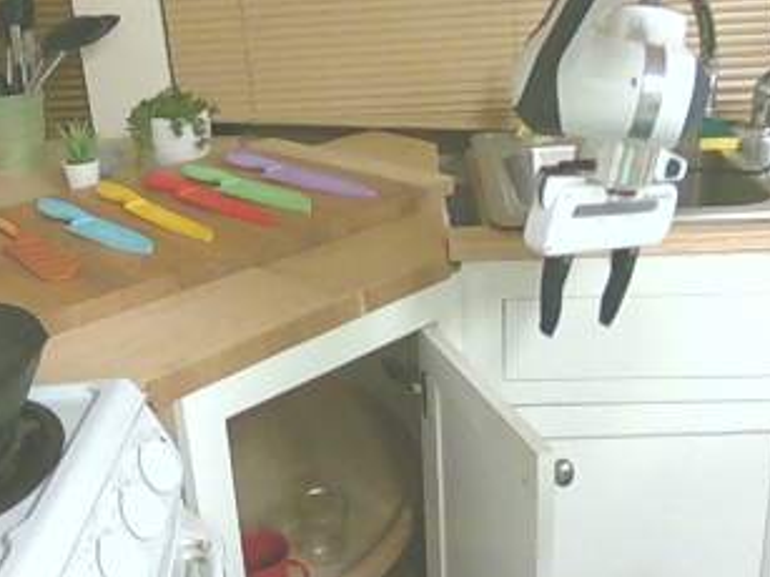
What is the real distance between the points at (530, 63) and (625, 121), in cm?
10.3
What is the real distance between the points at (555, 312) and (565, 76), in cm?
28.5
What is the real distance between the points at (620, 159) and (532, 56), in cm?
17.2
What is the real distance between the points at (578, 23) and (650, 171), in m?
0.247
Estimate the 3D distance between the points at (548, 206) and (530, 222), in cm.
2.7
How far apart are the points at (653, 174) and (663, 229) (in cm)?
10.2
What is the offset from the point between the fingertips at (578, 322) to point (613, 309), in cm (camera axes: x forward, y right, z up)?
0.8, 4.2, 1.4
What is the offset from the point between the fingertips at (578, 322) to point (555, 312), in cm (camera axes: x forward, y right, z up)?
-4.4, -3.5, 1.3
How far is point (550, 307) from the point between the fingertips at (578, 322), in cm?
5.8
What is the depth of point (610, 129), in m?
0.911
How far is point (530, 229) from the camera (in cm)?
101.7
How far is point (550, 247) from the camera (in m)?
1.012
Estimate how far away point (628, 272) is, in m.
1.107
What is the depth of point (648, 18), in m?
0.950
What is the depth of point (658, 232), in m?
1.098
